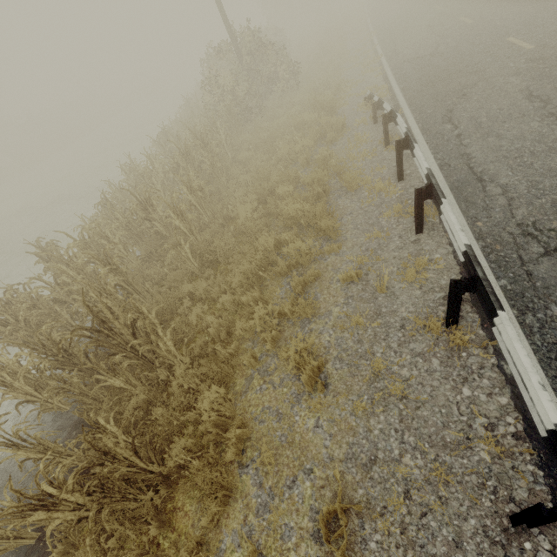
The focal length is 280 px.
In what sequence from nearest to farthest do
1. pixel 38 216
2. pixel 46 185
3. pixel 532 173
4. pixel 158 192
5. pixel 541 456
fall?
pixel 541 456 < pixel 532 173 < pixel 158 192 < pixel 38 216 < pixel 46 185

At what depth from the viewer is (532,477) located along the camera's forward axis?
2592 mm

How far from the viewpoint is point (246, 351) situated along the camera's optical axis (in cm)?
483

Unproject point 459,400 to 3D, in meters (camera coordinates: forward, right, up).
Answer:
(3.22, 2.09, -1.41)

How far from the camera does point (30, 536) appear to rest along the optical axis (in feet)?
13.1

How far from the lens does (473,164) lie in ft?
18.6

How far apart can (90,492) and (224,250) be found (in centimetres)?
481

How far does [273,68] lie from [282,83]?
0.93 meters

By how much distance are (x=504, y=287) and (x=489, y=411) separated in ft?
5.53

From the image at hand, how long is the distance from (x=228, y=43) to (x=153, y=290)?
1339cm

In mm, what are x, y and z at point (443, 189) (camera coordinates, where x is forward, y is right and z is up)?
(5566, 3296, 1783)

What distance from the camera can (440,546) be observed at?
253cm

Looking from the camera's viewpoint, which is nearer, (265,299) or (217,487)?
(217,487)

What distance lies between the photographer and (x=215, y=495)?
3242 millimetres

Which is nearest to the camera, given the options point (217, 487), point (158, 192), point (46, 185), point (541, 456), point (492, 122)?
point (541, 456)

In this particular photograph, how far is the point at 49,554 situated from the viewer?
3842 millimetres

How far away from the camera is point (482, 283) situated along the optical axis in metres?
3.09

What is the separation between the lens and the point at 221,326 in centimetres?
533

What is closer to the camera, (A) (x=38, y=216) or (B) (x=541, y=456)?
(B) (x=541, y=456)

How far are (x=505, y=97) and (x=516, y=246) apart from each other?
5.35m

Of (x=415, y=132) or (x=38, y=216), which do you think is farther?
(x=38, y=216)

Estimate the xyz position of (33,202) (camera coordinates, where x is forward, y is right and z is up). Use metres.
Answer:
(22.52, -19.81, 6.16)

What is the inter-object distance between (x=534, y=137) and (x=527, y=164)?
100cm
